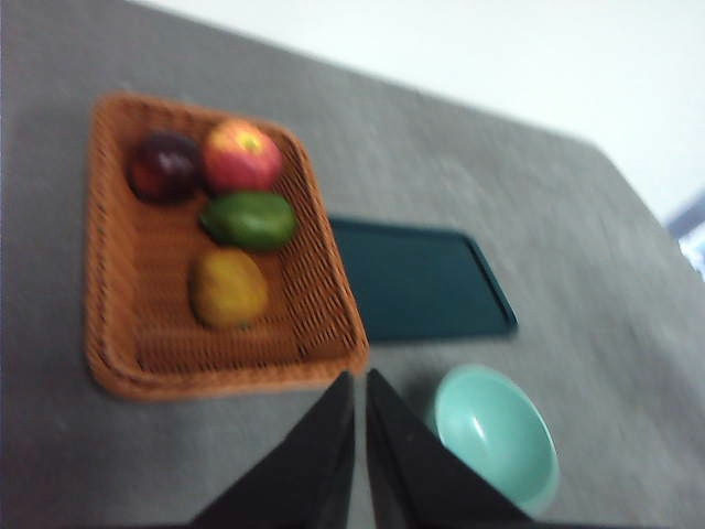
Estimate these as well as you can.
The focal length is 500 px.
[request] If only the right half of the picture were kept, would the red apple be cropped out?
[reply] Yes.
[request] Suppose the picture were reflected as in a mirror. Where would the gripper sit relative to the yellow-orange fruit @ (228, 287), right or left?
[reply] Left.
[request] If grasping right here misses the red apple, was the gripper too far to the right or left in the camera view?
[reply] Right.
[request] If you cut the photo in half but wanted to keep the dark purple fruit @ (163, 168), which half would you throw away, left or right?
[reply] Right.
